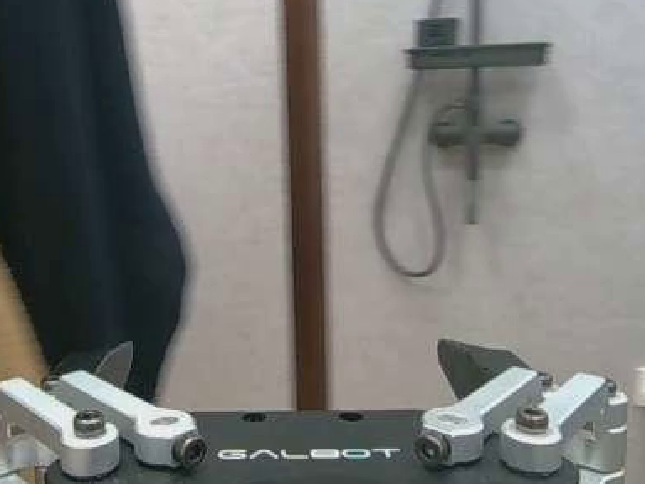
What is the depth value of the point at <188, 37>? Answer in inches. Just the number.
63.4
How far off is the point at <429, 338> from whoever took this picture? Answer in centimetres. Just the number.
161.9
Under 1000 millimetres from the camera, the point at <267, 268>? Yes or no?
no
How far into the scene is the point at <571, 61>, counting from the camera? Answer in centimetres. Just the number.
142.5
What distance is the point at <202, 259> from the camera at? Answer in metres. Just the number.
1.721
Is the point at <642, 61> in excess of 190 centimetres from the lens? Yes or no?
no
